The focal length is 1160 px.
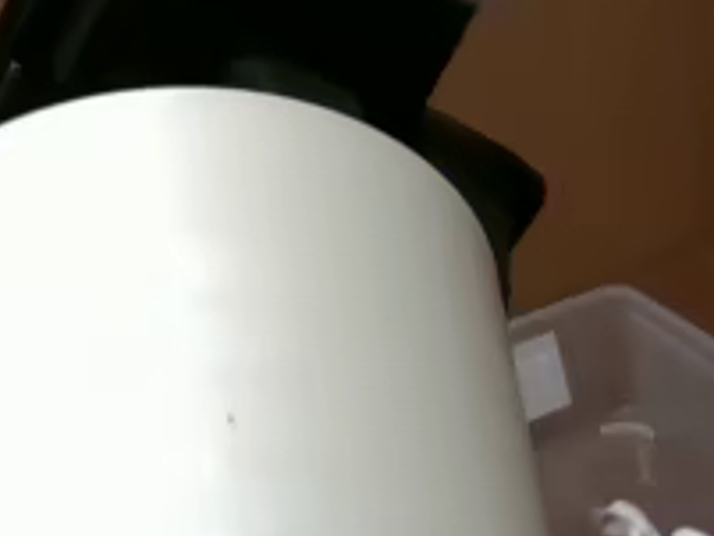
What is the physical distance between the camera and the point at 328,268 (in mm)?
92

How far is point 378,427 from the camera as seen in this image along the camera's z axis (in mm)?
87

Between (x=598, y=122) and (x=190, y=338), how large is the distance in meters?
0.986

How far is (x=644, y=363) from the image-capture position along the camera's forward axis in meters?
0.841

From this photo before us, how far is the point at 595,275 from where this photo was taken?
1088 mm

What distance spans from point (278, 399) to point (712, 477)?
2.462 feet

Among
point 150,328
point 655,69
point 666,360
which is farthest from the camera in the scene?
point 655,69

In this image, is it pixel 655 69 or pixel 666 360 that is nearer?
pixel 666 360

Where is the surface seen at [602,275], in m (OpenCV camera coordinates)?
(0.217, 0.007, 1.091)

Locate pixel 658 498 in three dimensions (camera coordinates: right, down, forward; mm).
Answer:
(193, 151, 785)

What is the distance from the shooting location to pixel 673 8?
1.018m

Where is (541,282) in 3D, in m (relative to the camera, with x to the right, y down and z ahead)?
(0.162, 0.014, 1.078)

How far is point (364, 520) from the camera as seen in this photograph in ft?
0.267

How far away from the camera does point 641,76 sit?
40.68 inches

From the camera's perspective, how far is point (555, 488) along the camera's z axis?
2.689 ft

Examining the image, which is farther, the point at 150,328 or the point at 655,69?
the point at 655,69

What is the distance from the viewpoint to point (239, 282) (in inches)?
3.45

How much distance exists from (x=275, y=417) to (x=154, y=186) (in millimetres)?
21

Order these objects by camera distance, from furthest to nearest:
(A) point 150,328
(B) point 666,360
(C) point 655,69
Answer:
(C) point 655,69
(B) point 666,360
(A) point 150,328

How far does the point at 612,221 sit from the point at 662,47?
0.156 meters
